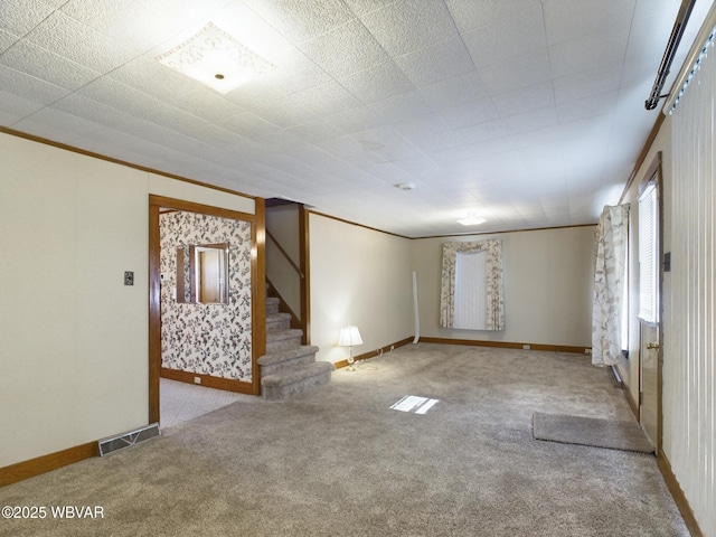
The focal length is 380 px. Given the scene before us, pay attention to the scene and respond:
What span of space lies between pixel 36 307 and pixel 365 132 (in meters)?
2.69

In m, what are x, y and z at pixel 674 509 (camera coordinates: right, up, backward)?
(1.82, -1.39, -2.16)

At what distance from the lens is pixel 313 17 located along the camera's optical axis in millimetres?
1530

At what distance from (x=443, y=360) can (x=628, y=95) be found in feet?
16.7

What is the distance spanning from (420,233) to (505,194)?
352 cm

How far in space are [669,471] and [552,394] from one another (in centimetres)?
217

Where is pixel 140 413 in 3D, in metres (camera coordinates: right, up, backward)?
(-1.94, -1.29, -3.34)

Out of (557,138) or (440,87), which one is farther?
(557,138)

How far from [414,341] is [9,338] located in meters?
7.14

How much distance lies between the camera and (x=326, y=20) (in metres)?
1.55

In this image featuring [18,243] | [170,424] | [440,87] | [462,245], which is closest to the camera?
[440,87]

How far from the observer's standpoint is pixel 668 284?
7.87ft

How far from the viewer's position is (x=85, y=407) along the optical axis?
2.96 meters

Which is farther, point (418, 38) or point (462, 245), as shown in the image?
point (462, 245)

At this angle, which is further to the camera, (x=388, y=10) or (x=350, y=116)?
(x=350, y=116)

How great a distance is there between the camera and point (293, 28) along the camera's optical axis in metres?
1.59

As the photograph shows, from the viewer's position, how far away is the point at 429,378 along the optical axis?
5316 millimetres

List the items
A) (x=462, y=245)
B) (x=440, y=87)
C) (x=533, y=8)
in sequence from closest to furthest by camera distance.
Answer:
(x=533, y=8), (x=440, y=87), (x=462, y=245)

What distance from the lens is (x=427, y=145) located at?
2.95m

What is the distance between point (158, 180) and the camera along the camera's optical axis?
3.55m

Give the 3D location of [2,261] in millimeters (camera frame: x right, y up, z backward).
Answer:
(-2421, 50, -2557)

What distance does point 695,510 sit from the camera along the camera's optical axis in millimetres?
1864

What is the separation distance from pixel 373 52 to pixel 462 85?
585 millimetres
